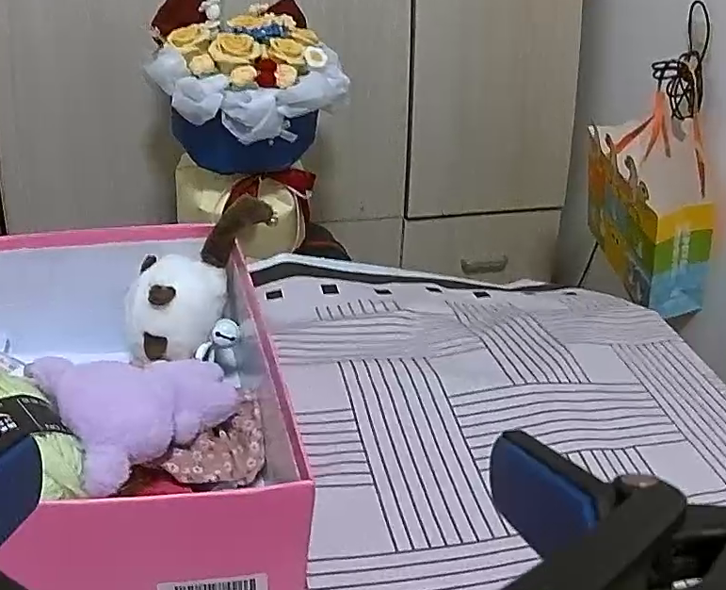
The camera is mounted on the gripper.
Verify: point x=510, y=347 has smaller depth from the camera than point x=62, y=8. (yes/no)
Answer: Yes
depth of point x=86, y=18
Answer: The camera is 968 mm from point x=86, y=18.
I want to know how far point x=86, y=18 is from point x=142, y=381.
Answer: Best guess: 817 mm.
is the camera less than 700 mm away from point x=142, y=381
(yes/no)
Answer: Yes
